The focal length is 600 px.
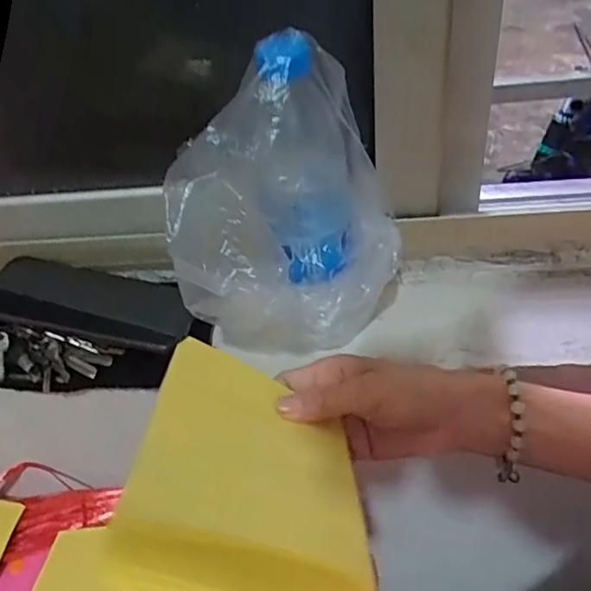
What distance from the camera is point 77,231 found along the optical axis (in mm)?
504

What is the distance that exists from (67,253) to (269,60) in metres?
0.269

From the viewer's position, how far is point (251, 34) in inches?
18.52

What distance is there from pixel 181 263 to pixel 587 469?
0.957 feet

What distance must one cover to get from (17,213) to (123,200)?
9.4 cm

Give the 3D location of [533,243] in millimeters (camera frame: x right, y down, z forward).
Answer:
(191, -42, 481)

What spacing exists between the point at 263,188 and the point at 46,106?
0.829 ft

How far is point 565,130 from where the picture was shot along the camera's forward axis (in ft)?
4.423

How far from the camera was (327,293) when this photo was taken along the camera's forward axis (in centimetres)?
41.1

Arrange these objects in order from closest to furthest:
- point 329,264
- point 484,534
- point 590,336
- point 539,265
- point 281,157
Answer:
point 281,157 < point 329,264 < point 590,336 < point 539,265 < point 484,534

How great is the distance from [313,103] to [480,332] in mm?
217

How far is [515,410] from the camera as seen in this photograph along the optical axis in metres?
0.369

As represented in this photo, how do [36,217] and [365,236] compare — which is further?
[36,217]

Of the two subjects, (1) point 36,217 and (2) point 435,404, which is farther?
(1) point 36,217

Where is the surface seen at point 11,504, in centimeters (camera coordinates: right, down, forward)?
(-24.4, 17.9, 51.5)

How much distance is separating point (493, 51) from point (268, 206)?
0.332 meters

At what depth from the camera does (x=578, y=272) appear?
0.495 meters

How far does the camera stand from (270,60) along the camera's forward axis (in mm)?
344

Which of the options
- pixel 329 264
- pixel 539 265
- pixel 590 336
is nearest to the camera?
pixel 329 264

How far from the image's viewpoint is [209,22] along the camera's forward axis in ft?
1.611

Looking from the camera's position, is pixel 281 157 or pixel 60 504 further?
pixel 60 504

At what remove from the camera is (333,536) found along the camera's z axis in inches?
10.82

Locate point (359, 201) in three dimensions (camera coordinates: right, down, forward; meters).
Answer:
(0.044, -0.064, 0.413)
